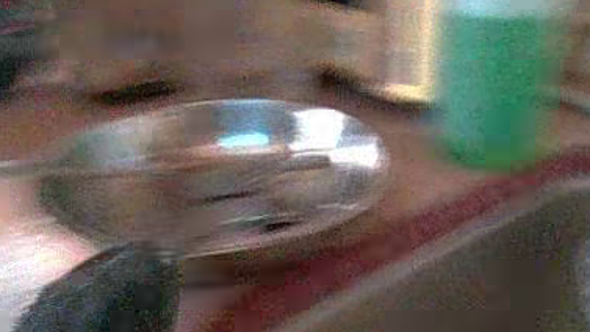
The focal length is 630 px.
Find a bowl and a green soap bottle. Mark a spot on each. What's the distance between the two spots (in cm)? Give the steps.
Bowl: at (216, 173), depth ~ 33.6 cm
Green soap bottle: at (500, 64), depth ~ 30.9 cm
Gap in the image plane ~ 15.3 cm
Depth gap = 33.6 - 30.9 = 2.7 cm
Distance = sqrt(gap in the image plane**2 + depth gap**2) = sqrt(15.3**2 + 2.7**2) = 15.5 cm
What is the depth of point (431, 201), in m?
0.318
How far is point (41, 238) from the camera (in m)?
0.269
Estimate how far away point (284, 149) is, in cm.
33.2
